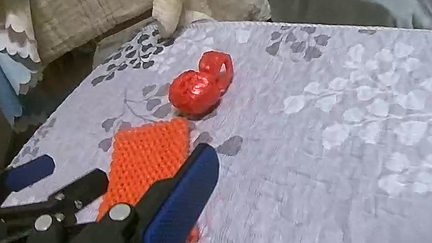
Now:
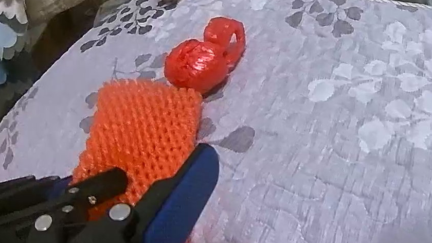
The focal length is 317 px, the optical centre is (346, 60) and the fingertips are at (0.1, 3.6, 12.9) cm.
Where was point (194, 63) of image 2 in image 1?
[192, 89]
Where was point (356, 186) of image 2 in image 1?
[319, 174]
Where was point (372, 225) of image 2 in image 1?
[331, 202]
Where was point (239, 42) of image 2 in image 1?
[228, 71]
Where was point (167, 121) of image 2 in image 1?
[170, 138]
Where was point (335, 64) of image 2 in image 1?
[305, 83]
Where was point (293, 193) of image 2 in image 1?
[272, 182]
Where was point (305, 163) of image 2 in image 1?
[280, 159]
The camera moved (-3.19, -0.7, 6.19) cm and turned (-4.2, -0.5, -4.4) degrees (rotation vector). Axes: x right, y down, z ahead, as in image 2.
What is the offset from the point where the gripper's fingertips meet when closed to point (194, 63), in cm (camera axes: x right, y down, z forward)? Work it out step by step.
Match in image 1: (192, 89)
Lens distortion: too large to triangulate
Depth ~ 24.2 cm
Right of the camera ~ -12.6 cm
Down from the camera ~ 0.2 cm
From the fingertips = (right, down, depth) - fingertips = (-12.6, 0.2, 24.2) - (0.1, 3.6, 12.9) = (-12.7, -3.4, 11.3) cm
Between the fingers? no
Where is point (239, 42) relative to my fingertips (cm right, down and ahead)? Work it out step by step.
Match in image 1: (228, 71)
Lens distortion: small
With the camera's turn undone = (228, 71) rotated by (4.2, 0.5, 4.4) degrees = (231, 39)
Shift in x = 231 - 239 = -8 px, too small to triangulate
Depth ~ 28.7 cm
Right of the camera ~ -10.0 cm
Down from the camera ~ -1.7 cm
From the fingertips = (right, down, depth) - fingertips = (-10.0, -1.7, 28.7) - (0.1, 3.6, 12.9) = (-10.1, -5.3, 15.8) cm
Between the fingers? no
